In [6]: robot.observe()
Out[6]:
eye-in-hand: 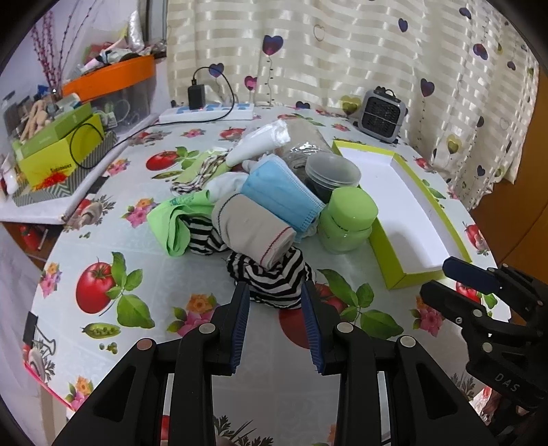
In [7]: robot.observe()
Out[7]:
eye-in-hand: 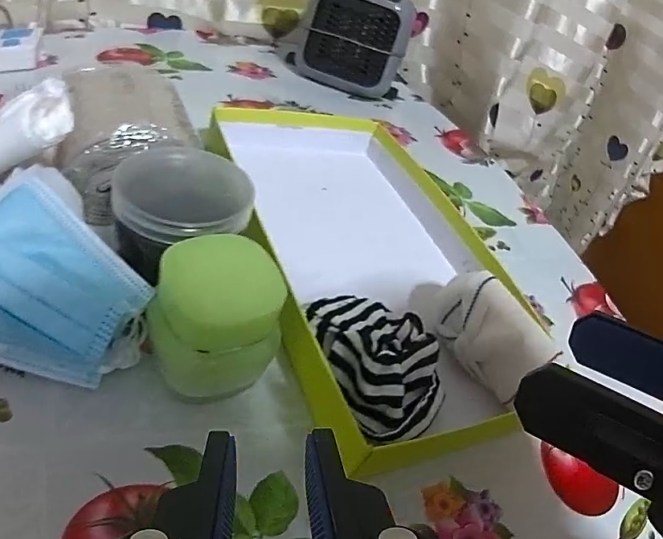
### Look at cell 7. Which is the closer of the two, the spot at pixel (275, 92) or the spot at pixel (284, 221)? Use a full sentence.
Comparing the spot at pixel (275, 92) and the spot at pixel (284, 221), the smaller distance from the camera belongs to the spot at pixel (284, 221).

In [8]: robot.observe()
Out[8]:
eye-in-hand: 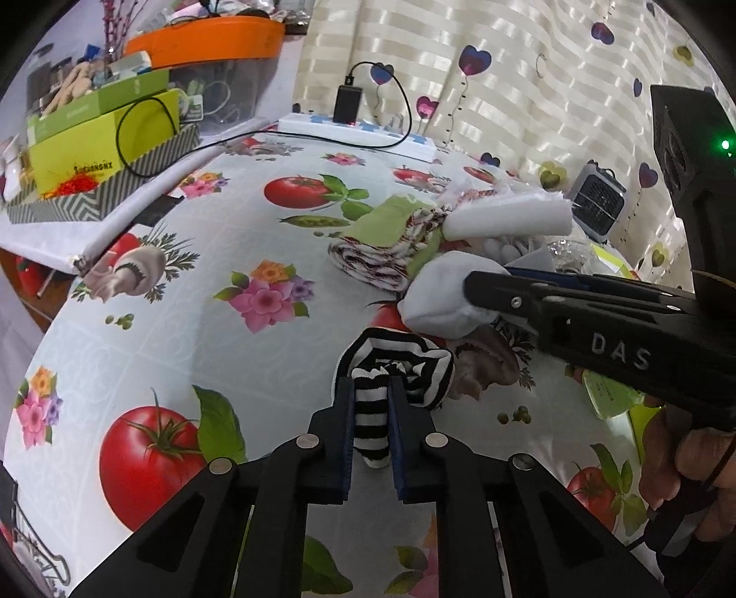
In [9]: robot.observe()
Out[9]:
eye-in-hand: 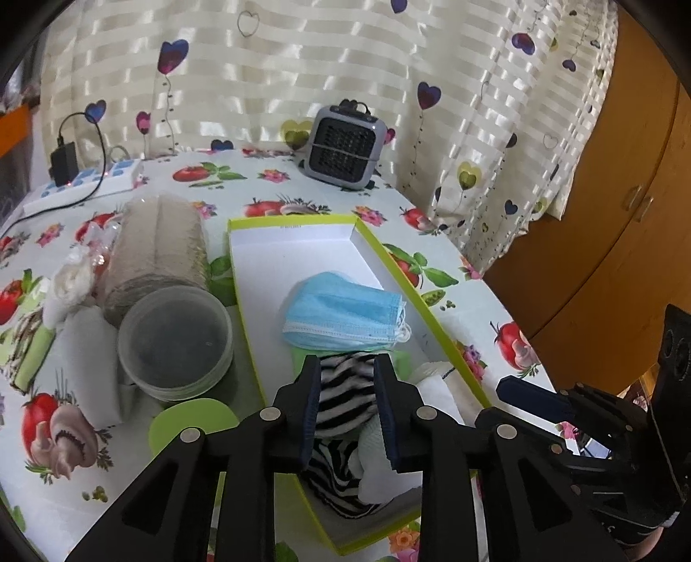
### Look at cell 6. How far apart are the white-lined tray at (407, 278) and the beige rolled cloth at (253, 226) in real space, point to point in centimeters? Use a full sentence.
The white-lined tray at (407, 278) and the beige rolled cloth at (253, 226) sit about 16.7 centimetres from each other.

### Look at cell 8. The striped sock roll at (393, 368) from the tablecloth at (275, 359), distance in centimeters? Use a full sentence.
The vector from the striped sock roll at (393, 368) to the tablecloth at (275, 359) has a length of 6.0 centimetres.

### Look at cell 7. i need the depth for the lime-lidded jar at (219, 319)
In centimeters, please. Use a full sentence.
The camera sees the lime-lidded jar at (219, 319) at a depth of 17.9 centimetres.

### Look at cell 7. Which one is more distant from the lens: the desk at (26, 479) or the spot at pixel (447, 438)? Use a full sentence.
Comparing the desk at (26, 479) with the spot at pixel (447, 438), the object at greater depth is the spot at pixel (447, 438).

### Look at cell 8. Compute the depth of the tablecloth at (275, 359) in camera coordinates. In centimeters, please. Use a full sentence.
Measured from the camera, the tablecloth at (275, 359) is 13.8 centimetres away.

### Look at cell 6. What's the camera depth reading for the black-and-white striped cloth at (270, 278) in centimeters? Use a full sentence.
The depth of the black-and-white striped cloth at (270, 278) is 17.8 centimetres.

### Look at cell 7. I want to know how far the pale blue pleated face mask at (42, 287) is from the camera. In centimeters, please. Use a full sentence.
The pale blue pleated face mask at (42, 287) sits 17.5 centimetres from the camera.

